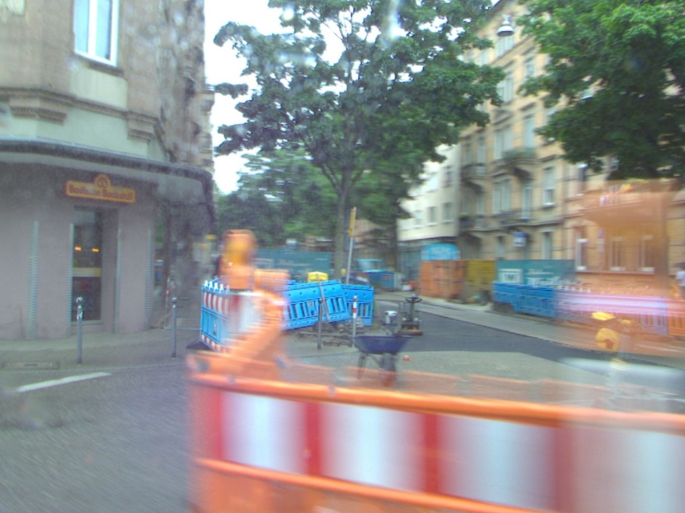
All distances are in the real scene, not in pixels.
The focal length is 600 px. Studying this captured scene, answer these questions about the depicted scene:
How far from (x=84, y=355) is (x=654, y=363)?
9.86 metres

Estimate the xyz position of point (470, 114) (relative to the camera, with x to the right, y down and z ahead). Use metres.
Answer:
(3.37, -3.71, 17.06)

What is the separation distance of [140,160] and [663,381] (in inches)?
354

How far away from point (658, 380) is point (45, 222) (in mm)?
10132

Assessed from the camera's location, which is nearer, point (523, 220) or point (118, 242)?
point (118, 242)

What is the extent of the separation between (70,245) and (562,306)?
54.4 ft

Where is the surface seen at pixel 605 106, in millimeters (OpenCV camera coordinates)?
(7273, -4067, 18337)

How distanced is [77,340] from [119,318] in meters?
1.24

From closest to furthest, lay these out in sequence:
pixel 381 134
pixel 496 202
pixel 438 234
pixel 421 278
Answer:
pixel 381 134
pixel 421 278
pixel 496 202
pixel 438 234

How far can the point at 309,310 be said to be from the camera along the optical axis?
14.4m

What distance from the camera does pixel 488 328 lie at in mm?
18192

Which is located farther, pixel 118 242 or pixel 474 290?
pixel 474 290

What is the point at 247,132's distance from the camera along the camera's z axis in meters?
16.9

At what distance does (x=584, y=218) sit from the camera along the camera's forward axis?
32.9 m

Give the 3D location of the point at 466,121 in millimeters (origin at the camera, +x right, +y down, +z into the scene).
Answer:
(3244, -3505, 16915)

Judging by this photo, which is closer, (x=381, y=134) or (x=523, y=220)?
(x=381, y=134)

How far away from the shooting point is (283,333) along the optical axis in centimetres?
426

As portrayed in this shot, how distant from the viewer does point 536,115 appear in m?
37.7

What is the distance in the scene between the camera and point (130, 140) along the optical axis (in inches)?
458

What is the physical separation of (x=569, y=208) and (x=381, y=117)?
1768cm

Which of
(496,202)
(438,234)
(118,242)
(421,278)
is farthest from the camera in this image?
(438,234)

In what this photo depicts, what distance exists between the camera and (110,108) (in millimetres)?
11090

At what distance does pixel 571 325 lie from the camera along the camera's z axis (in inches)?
809
